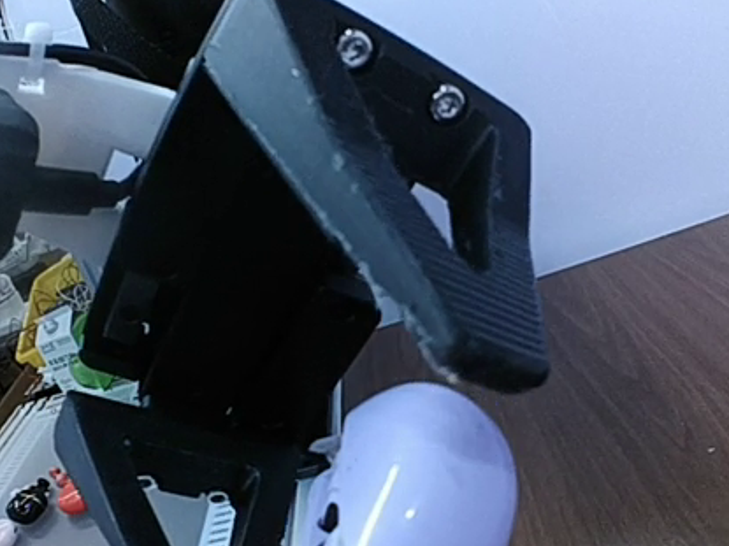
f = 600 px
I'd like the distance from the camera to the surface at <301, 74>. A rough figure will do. 8 cm
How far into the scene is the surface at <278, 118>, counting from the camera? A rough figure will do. 8 cm
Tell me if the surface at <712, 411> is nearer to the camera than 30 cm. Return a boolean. false
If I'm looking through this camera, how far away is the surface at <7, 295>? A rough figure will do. 121 cm
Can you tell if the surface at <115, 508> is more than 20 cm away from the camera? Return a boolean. false
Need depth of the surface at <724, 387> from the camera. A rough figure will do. 43 cm
